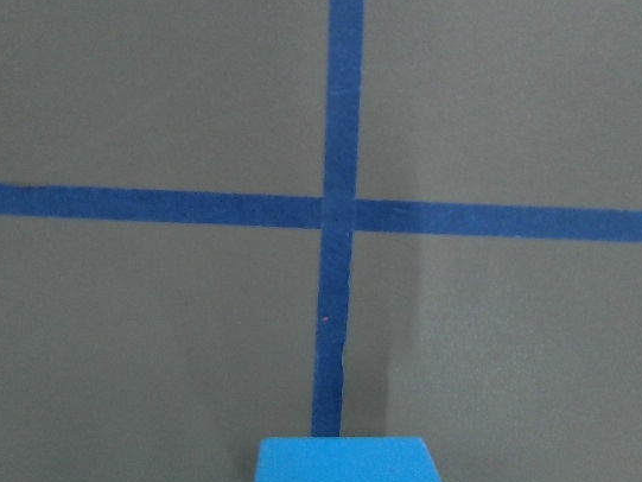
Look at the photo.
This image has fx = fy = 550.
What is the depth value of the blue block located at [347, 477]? Roughly 0.140 m.
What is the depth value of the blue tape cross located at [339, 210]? Roughly 0.168 m.
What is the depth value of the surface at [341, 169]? Roughly 0.166 m.
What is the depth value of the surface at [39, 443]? Roughly 0.181 m.
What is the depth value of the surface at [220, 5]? Roughly 0.155 m.
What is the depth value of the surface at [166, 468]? Roughly 0.184 m.
